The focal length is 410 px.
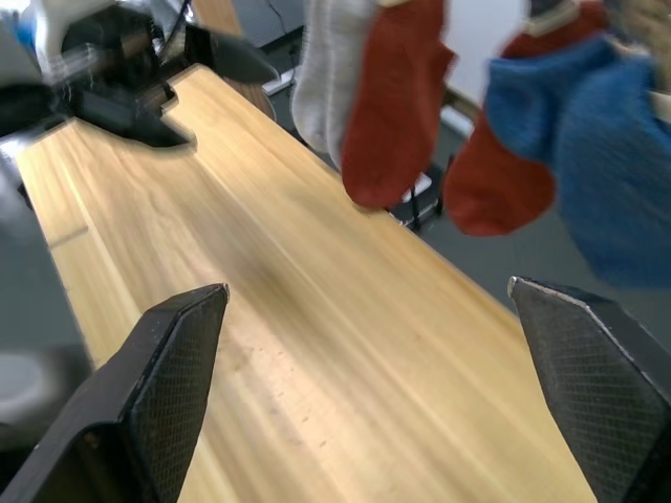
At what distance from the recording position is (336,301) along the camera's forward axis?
1.156 ft

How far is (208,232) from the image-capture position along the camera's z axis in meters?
0.416

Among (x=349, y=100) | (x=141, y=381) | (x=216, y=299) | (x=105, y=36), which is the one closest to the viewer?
(x=141, y=381)

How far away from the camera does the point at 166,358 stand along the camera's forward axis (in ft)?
0.222

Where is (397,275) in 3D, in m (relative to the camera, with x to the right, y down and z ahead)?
(0.053, 0.021, 0.356)

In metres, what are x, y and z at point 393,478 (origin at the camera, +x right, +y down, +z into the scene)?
(0.039, 0.155, 0.276)

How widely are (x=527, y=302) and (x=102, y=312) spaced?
0.399 meters

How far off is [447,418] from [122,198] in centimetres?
41.5

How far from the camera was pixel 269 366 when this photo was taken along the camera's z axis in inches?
13.05

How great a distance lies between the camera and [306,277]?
1.210 ft

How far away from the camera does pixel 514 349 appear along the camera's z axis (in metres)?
0.307

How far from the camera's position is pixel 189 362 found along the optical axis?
77mm

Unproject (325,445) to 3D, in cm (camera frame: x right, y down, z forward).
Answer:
(-0.8, 14.1, 29.3)

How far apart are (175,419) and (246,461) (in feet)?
0.853

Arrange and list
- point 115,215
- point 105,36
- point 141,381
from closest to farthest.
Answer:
point 141,381 < point 105,36 < point 115,215

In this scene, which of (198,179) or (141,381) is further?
(198,179)

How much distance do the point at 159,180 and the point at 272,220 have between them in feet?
0.536

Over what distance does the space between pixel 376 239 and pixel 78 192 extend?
1.233 feet

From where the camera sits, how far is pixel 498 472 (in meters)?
0.267

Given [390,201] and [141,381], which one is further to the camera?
[390,201]

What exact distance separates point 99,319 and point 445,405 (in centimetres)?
32.0

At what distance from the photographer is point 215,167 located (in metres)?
0.465

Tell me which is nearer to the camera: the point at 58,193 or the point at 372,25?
the point at 372,25
